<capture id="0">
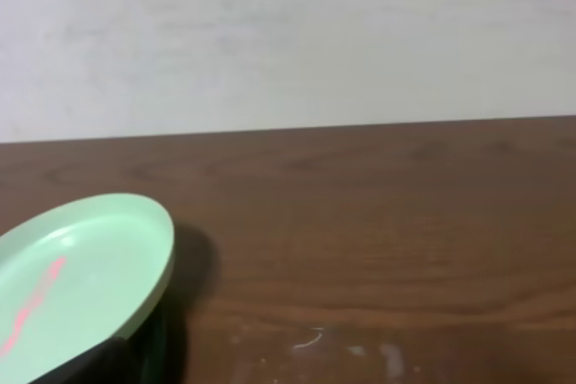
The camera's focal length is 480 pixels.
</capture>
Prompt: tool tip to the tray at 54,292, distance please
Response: 0.350 meters

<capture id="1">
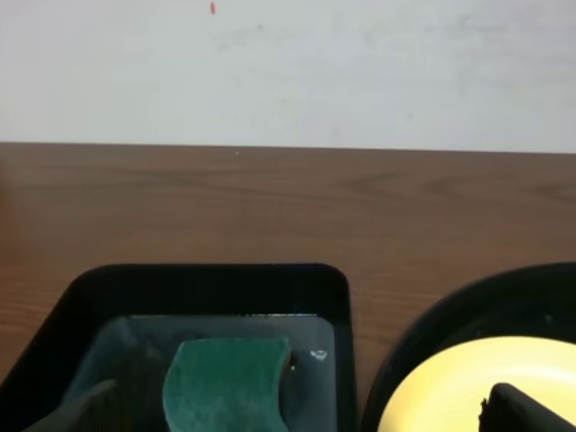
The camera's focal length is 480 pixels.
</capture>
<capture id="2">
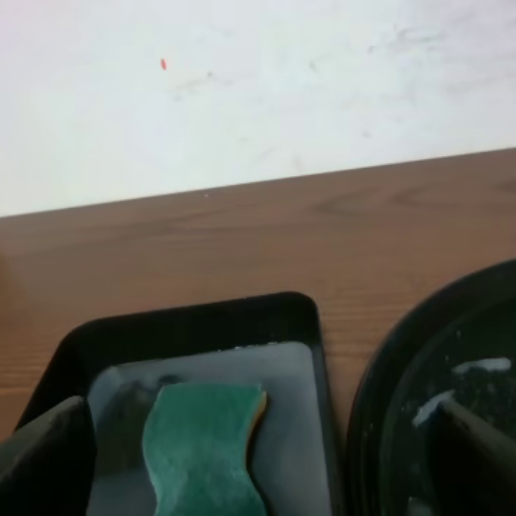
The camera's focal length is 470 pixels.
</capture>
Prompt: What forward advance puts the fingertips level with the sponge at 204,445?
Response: 0.111 meters

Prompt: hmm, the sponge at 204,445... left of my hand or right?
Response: left

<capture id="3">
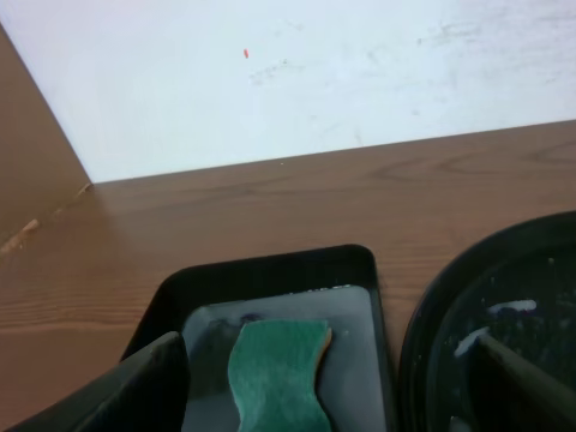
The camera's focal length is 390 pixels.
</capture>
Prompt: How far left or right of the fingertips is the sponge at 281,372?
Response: 0.029 meters left

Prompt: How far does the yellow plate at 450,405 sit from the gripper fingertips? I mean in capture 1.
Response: 0.199 meters

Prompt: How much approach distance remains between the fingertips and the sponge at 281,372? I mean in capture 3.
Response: 0.111 meters

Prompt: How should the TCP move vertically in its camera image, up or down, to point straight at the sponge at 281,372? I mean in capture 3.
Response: down

